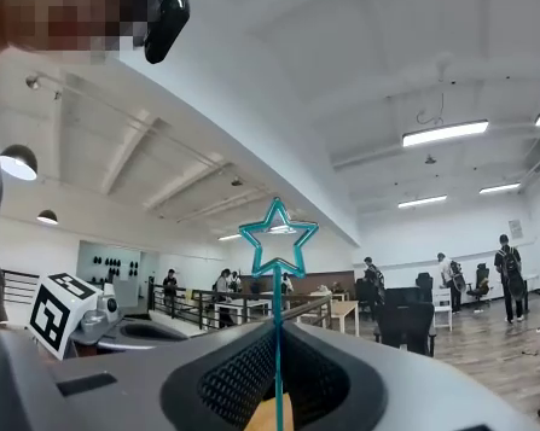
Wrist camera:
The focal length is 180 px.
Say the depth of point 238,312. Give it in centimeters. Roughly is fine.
331 cm.
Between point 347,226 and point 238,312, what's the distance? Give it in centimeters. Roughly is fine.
279 cm.
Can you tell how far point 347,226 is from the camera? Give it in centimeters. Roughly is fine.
348 cm.
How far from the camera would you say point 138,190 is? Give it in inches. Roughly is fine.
184 in.
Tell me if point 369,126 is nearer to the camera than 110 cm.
Nope.
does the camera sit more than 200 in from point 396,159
Nope.
